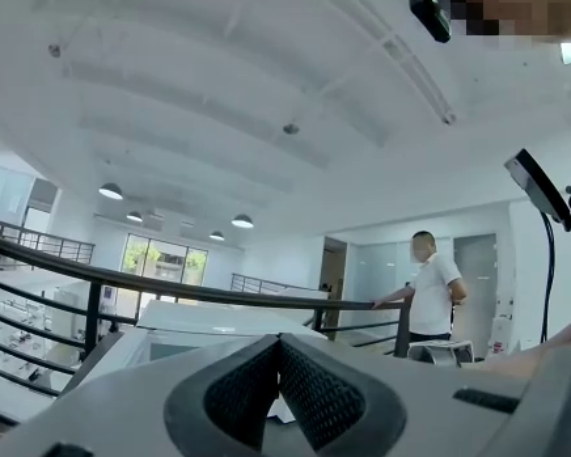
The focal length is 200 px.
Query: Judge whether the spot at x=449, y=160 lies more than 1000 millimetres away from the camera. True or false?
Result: true
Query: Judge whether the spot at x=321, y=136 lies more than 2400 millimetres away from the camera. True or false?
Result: true
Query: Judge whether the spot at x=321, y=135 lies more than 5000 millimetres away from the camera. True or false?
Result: false
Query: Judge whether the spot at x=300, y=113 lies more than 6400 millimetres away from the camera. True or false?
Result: false
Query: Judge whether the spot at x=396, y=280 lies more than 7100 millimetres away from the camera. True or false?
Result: false
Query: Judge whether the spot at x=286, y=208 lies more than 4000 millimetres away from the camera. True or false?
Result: true
